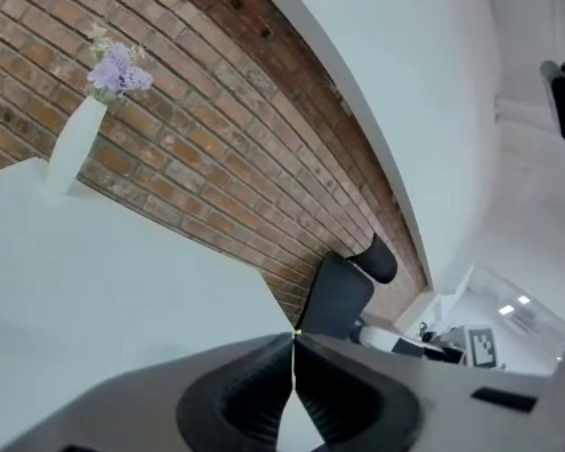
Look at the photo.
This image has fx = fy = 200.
For the log: distance between the surface at (227, 70) and the surface at (433, 198) in cm?
121.7 centimeters
Order the surface at (380, 220) and the surface at (435, 90) by distance to the camera: which is closest?
the surface at (435, 90)
Compute the norm of the vector from the surface at (352, 55) to the surface at (393, 226). Give it in cm.
102.2 centimeters
Give the depth of the surface at (393, 226) relative to the camera. Give it in cm.
118.8 centimeters
Taking depth into account, what's the distance between the surface at (380, 220) and the surface at (435, 90) in cm?
72.6 centimeters
